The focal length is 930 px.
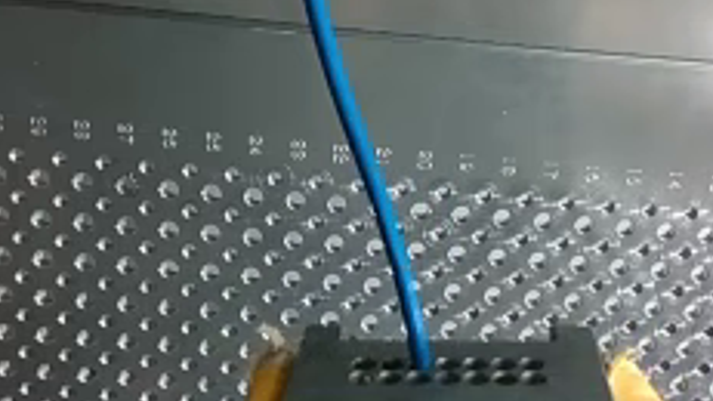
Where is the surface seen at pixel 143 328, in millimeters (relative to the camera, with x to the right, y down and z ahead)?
(-106, 64, 471)

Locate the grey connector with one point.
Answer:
(449, 390)

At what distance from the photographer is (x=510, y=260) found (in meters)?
0.45

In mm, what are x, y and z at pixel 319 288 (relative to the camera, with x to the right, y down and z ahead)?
(-18, 43, 459)

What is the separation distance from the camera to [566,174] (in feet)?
1.43

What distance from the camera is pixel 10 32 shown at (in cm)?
43.9

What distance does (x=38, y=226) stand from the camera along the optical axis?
1.514ft

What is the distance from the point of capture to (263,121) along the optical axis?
441 millimetres

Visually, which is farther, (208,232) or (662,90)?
(208,232)

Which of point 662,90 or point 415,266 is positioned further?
point 415,266

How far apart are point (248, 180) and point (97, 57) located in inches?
3.39

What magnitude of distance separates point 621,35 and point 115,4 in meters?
0.23

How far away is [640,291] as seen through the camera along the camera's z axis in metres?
0.45

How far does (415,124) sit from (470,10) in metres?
0.06

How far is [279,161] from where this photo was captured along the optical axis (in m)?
0.45

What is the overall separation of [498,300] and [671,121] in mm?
118

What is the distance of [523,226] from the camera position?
443 mm
